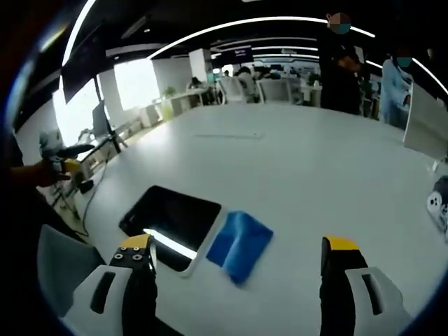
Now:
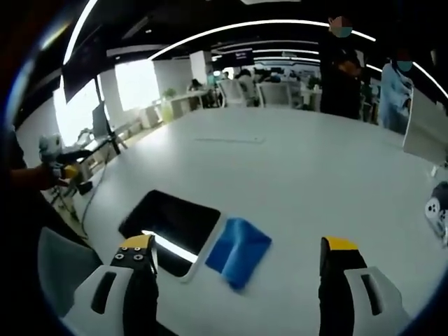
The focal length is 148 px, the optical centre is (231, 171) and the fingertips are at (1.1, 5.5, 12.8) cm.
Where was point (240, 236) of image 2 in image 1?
[241, 229]
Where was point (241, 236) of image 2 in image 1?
[243, 229]
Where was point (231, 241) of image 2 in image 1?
[232, 235]
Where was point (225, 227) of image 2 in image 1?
[225, 220]
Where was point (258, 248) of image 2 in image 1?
[260, 240]
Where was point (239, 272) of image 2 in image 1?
[240, 266]
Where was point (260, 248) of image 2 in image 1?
[261, 240]
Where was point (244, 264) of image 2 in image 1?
[245, 257]
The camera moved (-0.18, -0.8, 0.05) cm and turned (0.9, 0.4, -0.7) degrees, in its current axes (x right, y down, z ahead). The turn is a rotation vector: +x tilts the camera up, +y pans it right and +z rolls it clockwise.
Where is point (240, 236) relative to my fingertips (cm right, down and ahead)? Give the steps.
Match in image 1: (241, 229)
Lens distortion: small
With the camera's turn undone = (241, 229) rotated by (-0.9, -0.4, 0.7) degrees = (239, 232)
Disparity in y = 232 - 236 = -4 px, too small to triangulate
Depth by eye: about 22.2 cm
Right of the camera: about 1.4 cm
Down from the camera: about 10.4 cm
From the fingertips = (right, down, depth) - fingertips = (1.4, 10.4, 22.2) - (1.1, 5.5, 12.8) = (0.3, 4.9, 9.4) cm
Between the fingers? no
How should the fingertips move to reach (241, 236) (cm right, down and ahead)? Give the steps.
Match in image 1: (243, 229)
Lens distortion: small
With the camera's turn undone = (243, 229) rotated by (-0.9, -0.4, 0.7) degrees = (241, 232)
Disparity in y = 232 - 236 = -4 px, too small to triangulate
Depth by eye: about 22.1 cm
Right of the camera: about 1.6 cm
Down from the camera: about 10.5 cm
From the fingertips = (right, down, depth) - fingertips = (1.6, 10.5, 22.1) - (1.1, 5.5, 12.8) = (0.5, 5.0, 9.3) cm
Between the fingers? no
